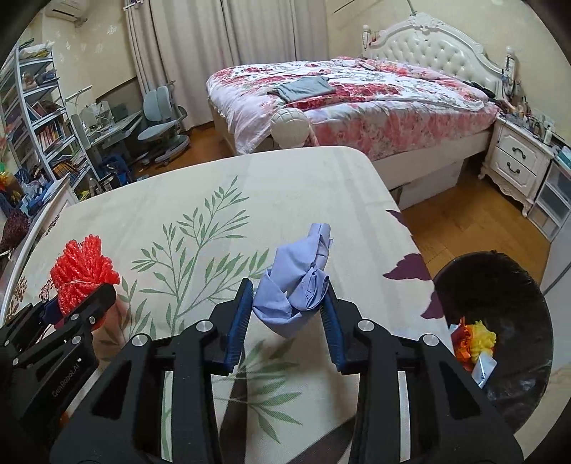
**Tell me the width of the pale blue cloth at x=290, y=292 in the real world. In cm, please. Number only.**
3.2

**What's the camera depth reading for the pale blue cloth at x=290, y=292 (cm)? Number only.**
10.8

